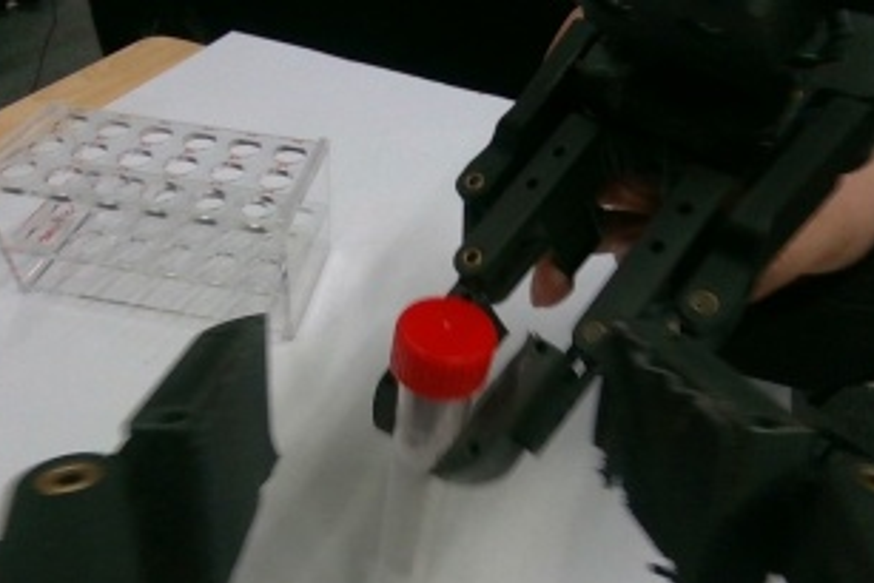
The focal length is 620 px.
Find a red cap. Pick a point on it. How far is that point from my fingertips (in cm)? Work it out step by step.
Where the fingertips would meet: pixel (431, 383), depth ~ 11.4 cm
Red cap: pixel (448, 339), depth ~ 12.3 cm
Ahead = object depth - fingertip depth = 12.3 - 11.4 = 0.9 cm
Right of the fingertips ~ 0.4 cm
Down from the fingertips ~ -0.8 cm
Distance = sqrt(ahead**2 + right**2 + down**2) = sqrt(0.9**2 + 0.4**2 + (-0.8)**2) = 1.3 cm
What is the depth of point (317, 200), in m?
0.323
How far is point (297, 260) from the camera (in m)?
0.309
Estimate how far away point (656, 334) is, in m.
0.092
